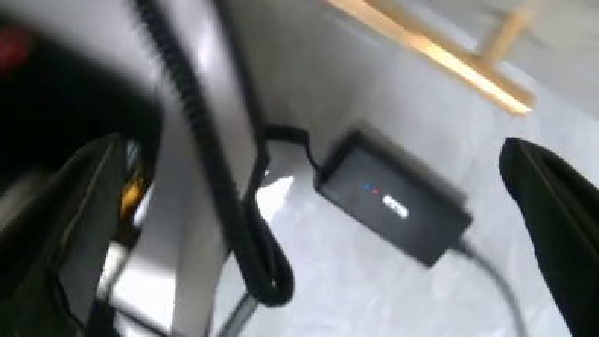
In the real world, the longest dimension of the small black box is about 23 centimetres.
The distance from the camera to the small black box comes out to 70 centimetres.
From the image, the width of the small black box is estimated at 11 centimetres.
